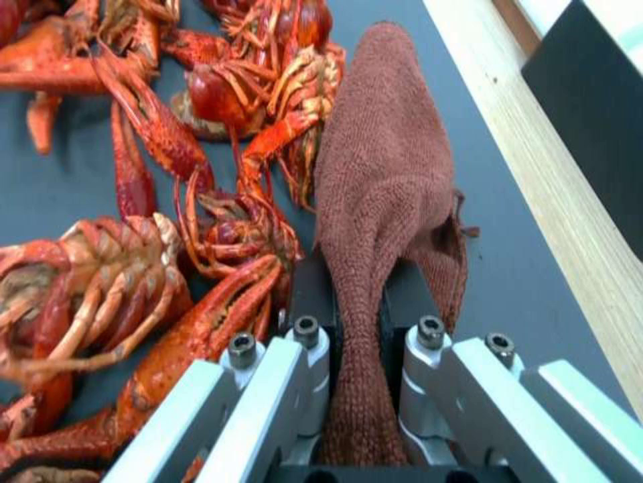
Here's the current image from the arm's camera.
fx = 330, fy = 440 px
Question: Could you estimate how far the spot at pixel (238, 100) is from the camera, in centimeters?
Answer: Looks like 17.9 cm.

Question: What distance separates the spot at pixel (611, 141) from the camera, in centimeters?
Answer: It's about 35.8 cm away.

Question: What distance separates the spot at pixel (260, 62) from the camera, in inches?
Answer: I'd estimate 7.3 in.

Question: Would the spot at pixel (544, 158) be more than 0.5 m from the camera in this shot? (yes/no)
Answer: no

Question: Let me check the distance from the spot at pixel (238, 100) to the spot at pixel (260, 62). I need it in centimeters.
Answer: approx 2.3 cm

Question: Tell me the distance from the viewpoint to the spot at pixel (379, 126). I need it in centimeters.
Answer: It's 12.8 cm away.

